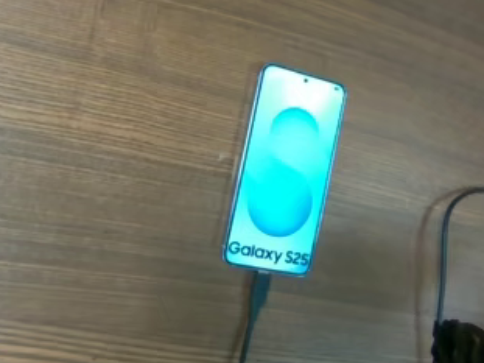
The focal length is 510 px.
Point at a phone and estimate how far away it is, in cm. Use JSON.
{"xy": [294, 120], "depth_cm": 36.9}
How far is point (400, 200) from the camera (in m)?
0.41
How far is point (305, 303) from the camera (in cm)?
38.7
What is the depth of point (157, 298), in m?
0.35
